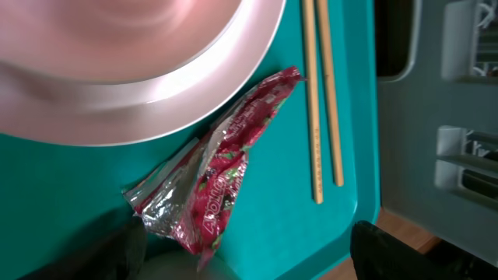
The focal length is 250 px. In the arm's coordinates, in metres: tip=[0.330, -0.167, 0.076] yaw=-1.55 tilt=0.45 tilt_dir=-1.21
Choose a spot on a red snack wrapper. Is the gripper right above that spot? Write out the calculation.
Red snack wrapper: pixel (182, 199)
Going straight down, the gripper lands at: (205, 169)
Offset right in the image ≈ -0.016 m
Offset up in the image ≈ -0.011 m
Image right, in the arm's axes = (cos(yaw), sin(yaw)) = (cos(-1.55), sin(-1.55)) = (0.021, -1.000)
Image up, in the arm's axes = (-sin(yaw), cos(yaw)) = (1.000, 0.021)
Move = offset right × image right + offset up × image up = -0.016 × (0.021, -1.000) + (-0.011) × (1.000, 0.021) = (-0.011, 0.016) m
New position = tip + move = (0.330, -0.167) + (-0.011, 0.016) = (0.319, -0.151) m
Length of the move = √((-0.011)² + 0.016²) = 0.019 m
Lined up (within 0.02 m)? 0.019 < 0.02, so yes
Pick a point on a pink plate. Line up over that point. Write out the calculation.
Pink plate: pixel (56, 111)
Going straight down, the gripper lands at: (205, 169)
Offset right in the image ≈ -0.067 m
Offset up in the image ≈ 0.037 m
Image right, in the arm's axes = (cos(yaw), sin(yaw)) = (cos(-1.55), sin(-1.55)) = (0.021, -1.000)
Image up, in the arm's axes = (-sin(yaw), cos(yaw)) = (1.000, 0.021)
Move = offset right × image right + offset up × image up = -0.067 × (0.021, -1.000) + 0.037 × (1.000, 0.021) = (0.036, 0.068) m
New position = tip + move = (0.330, -0.167) + (0.036, 0.068) = (0.366, -0.099) m
Length of the move = √(0.036² + 0.068²) = 0.077 m
Lined up before the move (within 0.02 m)? 0.077 ≥ 0.02, so no
